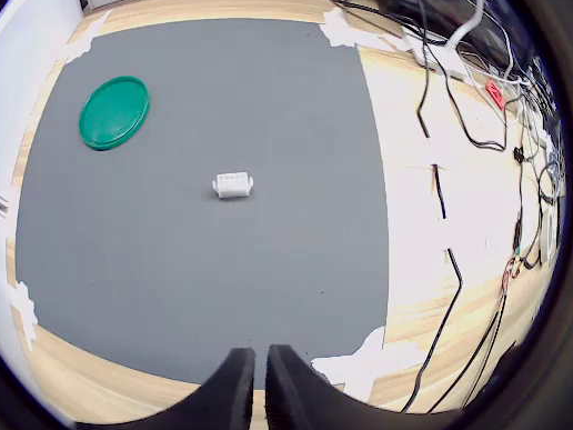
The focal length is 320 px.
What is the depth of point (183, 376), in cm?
20.1
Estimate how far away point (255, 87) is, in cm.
29.5
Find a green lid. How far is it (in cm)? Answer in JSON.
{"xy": [114, 111], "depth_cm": 28.0}
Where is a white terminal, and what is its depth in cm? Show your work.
Location: (230, 185)
Edges: (212, 187), (252, 183)
Span in the image = sqrt((252 - 212)^2 + (187 - 183)^2) = 40 px
Physical span: about 3.0 cm
Depth = focal length * physical span / span in the image = 320 * 3.0 / 40 = 24.0 cm
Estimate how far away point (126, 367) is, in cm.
19.9
